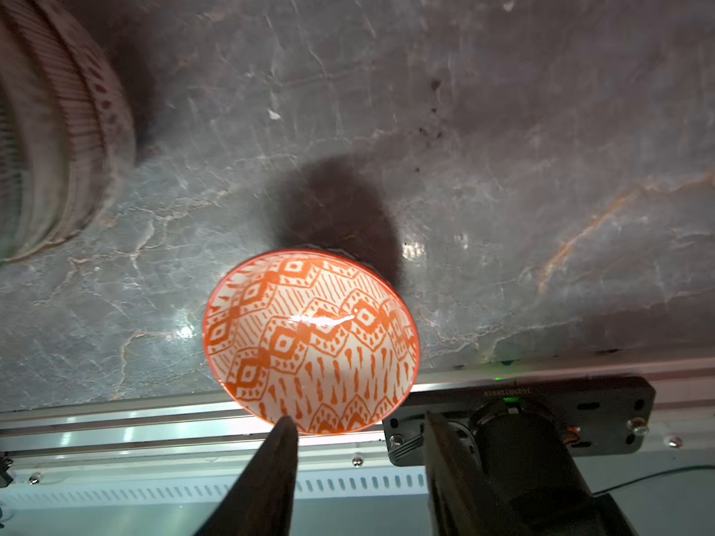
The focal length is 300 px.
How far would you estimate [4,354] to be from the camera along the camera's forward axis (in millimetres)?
257

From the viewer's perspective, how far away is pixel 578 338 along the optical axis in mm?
218

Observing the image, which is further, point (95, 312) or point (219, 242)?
point (95, 312)

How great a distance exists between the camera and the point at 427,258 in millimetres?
199

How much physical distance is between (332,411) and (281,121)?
169 millimetres

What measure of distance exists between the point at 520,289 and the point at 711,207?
0.111m

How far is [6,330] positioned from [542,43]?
0.421 meters

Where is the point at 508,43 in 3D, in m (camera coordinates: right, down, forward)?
(0.076, -0.105, 0.150)

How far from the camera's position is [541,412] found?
0.234 meters

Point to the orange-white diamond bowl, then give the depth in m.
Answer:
(312, 342), 0.216 m

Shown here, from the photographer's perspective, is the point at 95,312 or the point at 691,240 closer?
the point at 691,240

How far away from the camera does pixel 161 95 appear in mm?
168

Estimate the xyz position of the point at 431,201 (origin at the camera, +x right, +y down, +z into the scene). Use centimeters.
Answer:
(4.5, -3.8, 18.4)

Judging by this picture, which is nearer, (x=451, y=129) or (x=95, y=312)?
(x=451, y=129)

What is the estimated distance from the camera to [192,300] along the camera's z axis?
0.224m

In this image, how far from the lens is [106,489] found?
1.065 feet

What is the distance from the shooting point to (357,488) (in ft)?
0.971

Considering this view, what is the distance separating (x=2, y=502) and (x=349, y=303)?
489mm
